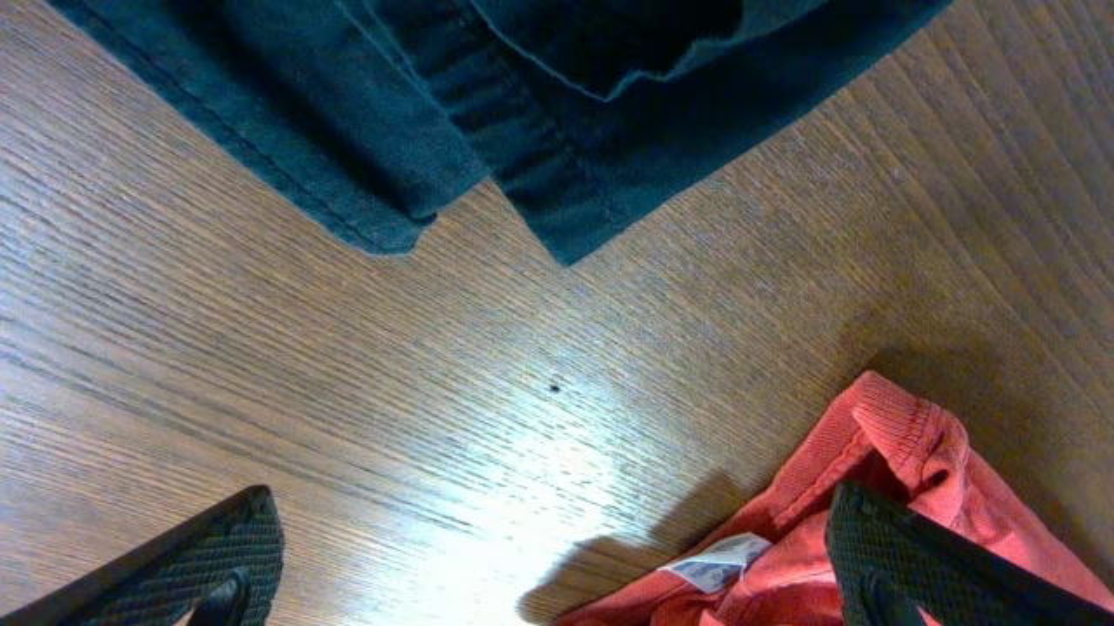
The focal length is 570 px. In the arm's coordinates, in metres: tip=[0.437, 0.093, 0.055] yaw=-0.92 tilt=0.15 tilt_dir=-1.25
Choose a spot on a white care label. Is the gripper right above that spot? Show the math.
White care label: at (709, 567)
Where the gripper would land: (520, 326)
Gap right in the picture ~ 0.063 m
Gap up in the picture ~ -0.098 m
Picture right, in the arm's axes = (cos(yaw), sin(yaw)) = (cos(-0.92), sin(-0.92)) = (0.606, -0.796)
Picture up, in the arm's axes = (-sin(yaw), cos(yaw)) = (0.796, 0.606)
Move = gap right * picture right + gap up * picture up = 0.063 * (0.606, -0.796) + (-0.098) * (0.796, 0.606) = (-0.040, -0.110) m
Target = tip + move = (0.437, 0.093) + (-0.040, -0.110) = (0.397, -0.017) m
Distance to move = sqrt((-0.040)**2 + (-0.110)**2) = 0.117 m
Lined up (within 0.02 m)? 0.117 >= 0.02, so no
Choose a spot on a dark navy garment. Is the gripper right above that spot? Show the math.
Dark navy garment: at (380, 101)
Where the gripper would land: (520, 326)
Gap right in the picture ~ -0.023 m
Gap up in the picture ~ 0.062 m
Picture right, in the arm's axes = (cos(yaw), sin(yaw)) = (cos(-0.92), sin(-0.92)) = (0.606, -0.796)
Picture up, in the arm's axes = (-sin(yaw), cos(yaw)) = (0.796, 0.606)
Move = gap right * picture right + gap up * picture up = -0.023 * (0.606, -0.796) + 0.062 * (0.796, 0.606) = (0.035, 0.056) m
Target = tip + move = (0.437, 0.093) + (0.035, 0.056) = (0.472, 0.149) m
Distance to move = sqrt(0.035**2 + 0.056**2) = 0.066 m
Lined up (within 0.02 m)? 0.066 >= 0.02, so no
